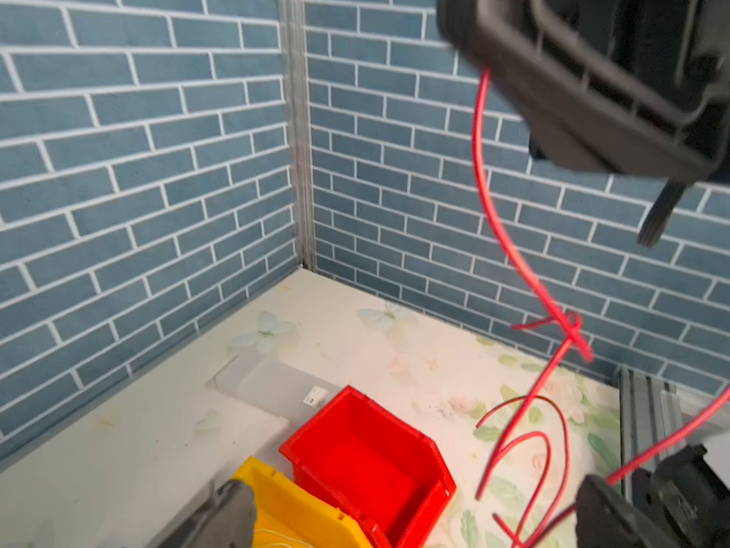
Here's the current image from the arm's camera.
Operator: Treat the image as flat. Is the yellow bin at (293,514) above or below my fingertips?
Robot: below
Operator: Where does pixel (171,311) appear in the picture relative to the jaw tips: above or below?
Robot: above
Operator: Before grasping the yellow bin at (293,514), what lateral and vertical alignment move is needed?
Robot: 5.0in to the left, 12.2in down
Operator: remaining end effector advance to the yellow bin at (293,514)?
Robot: 7.3in
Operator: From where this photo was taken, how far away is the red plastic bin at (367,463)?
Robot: 19.4in
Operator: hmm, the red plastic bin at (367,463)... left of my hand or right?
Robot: left
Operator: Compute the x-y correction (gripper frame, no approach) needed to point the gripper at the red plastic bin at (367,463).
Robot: 2.4in to the left, 13.7in down
